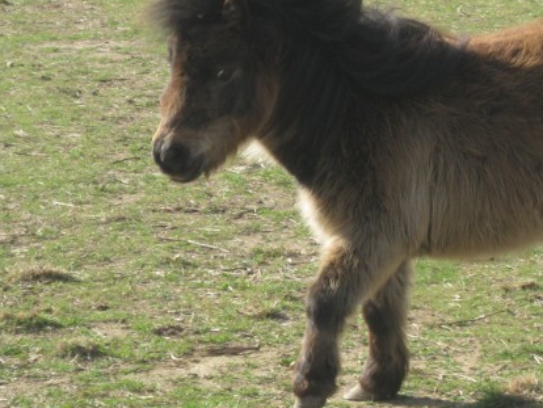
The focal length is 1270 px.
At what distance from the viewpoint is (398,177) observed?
18.6 ft

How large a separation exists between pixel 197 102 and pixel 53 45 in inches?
276

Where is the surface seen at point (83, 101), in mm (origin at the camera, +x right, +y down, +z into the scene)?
(-1568, -852, 10589)

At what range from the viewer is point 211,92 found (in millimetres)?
5596

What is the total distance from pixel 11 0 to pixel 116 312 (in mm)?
7851

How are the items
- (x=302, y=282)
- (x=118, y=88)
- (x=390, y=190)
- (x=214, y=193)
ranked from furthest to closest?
(x=118, y=88), (x=214, y=193), (x=302, y=282), (x=390, y=190)

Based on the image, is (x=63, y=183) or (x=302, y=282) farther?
(x=63, y=183)

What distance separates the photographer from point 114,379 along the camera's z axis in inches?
237

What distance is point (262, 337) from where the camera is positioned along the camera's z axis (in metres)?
6.50

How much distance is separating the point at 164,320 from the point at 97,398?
975 mm

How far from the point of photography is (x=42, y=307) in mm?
6826

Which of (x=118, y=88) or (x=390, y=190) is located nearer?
(x=390, y=190)

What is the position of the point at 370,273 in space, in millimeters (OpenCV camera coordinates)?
(427, 299, 5493)

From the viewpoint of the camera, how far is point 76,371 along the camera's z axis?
6.07 meters

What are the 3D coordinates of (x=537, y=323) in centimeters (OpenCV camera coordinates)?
(139, 62, 667)

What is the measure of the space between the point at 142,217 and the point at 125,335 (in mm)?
1817

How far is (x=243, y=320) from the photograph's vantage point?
6.71 meters

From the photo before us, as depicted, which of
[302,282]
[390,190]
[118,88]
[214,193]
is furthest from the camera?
[118,88]

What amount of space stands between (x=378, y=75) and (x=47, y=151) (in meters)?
4.32

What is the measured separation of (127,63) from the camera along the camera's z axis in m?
11.6

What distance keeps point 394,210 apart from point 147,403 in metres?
1.40

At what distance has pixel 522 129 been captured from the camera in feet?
18.8

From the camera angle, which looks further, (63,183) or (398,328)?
(63,183)
